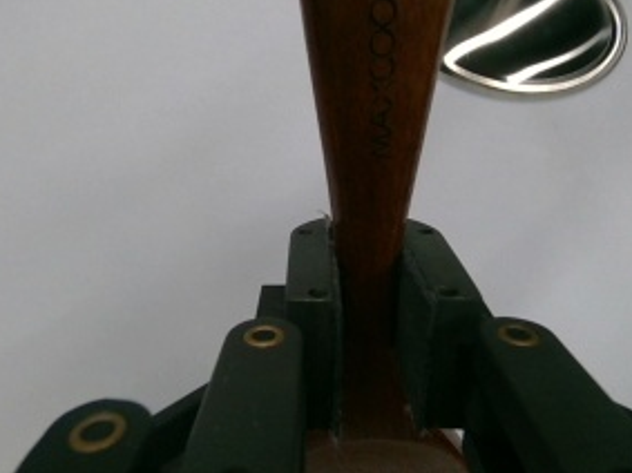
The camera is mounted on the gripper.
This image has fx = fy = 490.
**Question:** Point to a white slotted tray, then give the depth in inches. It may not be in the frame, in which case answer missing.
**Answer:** missing

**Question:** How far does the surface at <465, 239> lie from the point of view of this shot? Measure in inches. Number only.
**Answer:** 9.1

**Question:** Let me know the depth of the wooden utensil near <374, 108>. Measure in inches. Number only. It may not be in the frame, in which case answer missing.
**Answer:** 2.7

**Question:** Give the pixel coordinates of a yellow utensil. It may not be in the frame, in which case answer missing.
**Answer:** missing

